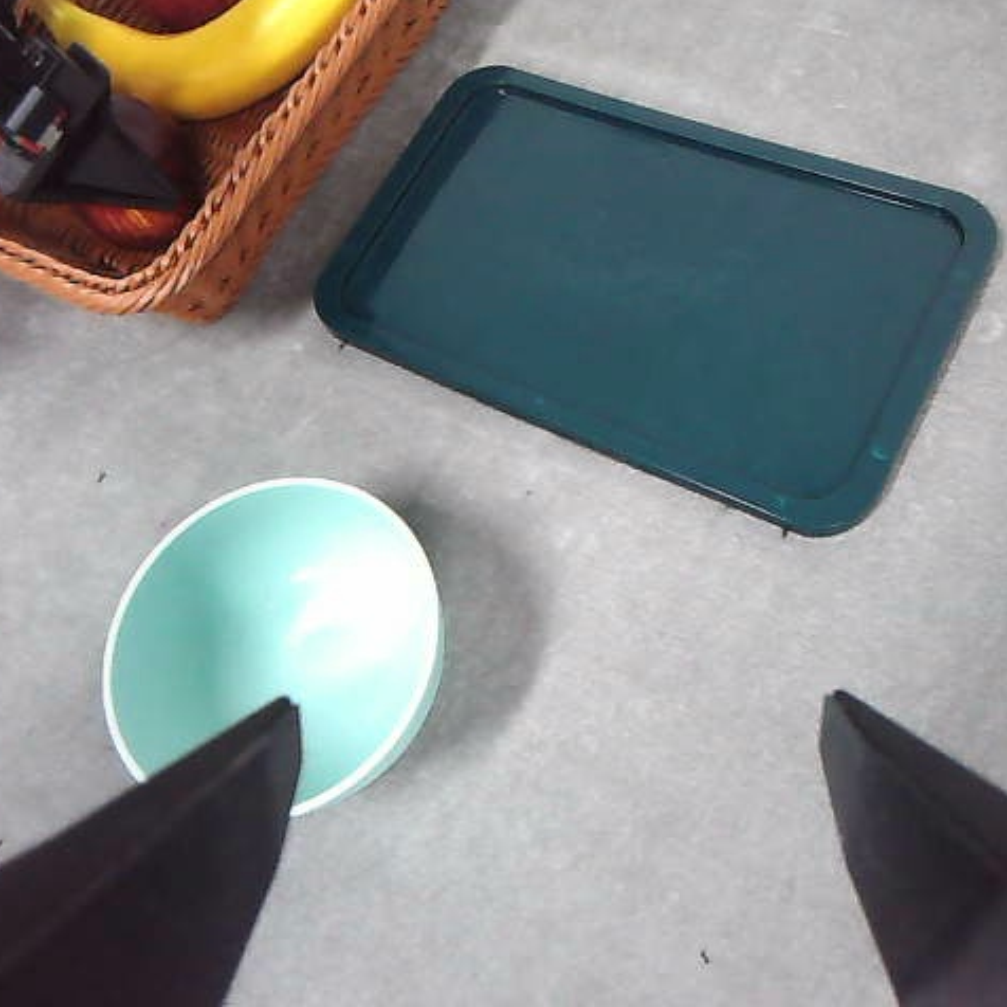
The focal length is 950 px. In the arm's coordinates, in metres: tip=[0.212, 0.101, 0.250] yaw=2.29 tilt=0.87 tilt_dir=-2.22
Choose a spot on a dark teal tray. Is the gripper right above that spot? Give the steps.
Dark teal tray: at (728, 309)
Spot straight below the gripper: (711, 887)
Gap right in the image ≈ 0.024 m
Gap up in the image ≈ 0.223 m
Image right, in the arm's axes = (cos(yaw), sin(yaw)) = (cos(2.29), sin(2.29)) = (-0.659, 0.752)
Image up, in the arm's axes = (-sin(yaw), cos(yaw)) = (-0.752, -0.659)
Move = gap right · image right + gap up · image up = 0.024 · (-0.659, 0.752) + 0.223 · (-0.752, -0.659) = (-0.184, -0.129) m
Goal = tip + move = (0.212, 0.101) + (-0.184, -0.129) = (0.028, -0.028) m
Distance to move = √((-0.184)² + (-0.129)²) = 0.225 m
Lined up (within 0.02 m)? 0.225 ≥ 0.02, so no
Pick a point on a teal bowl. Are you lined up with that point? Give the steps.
Teal bowl: at (293, 589)
Spot straight below the gripper: (711, 887)
Gap right in the image ≈ -0.161 m
Gap up in the image ≈ 0.113 m
Image right, in the arm's axes = (cos(yaw), sin(yaw)) = (cos(2.29), sin(2.29)) = (-0.659, 0.752)
Image up, in the arm's axes = (-sin(yaw), cos(yaw)) = (-0.752, -0.659)
Move = gap right · image right + gap up · image up = -0.161 · (-0.659, 0.752) + 0.113 · (-0.752, -0.659) = (0.021, -0.196) m
Goal = tip + move = (0.212, 0.101) + (0.021, -0.196) = (0.233, -0.095) m
Distance to move = √(0.021² + (-0.196)²) = 0.197 m
Lined up (within 0.02 m)? 0.197 ≥ 0.02, so no
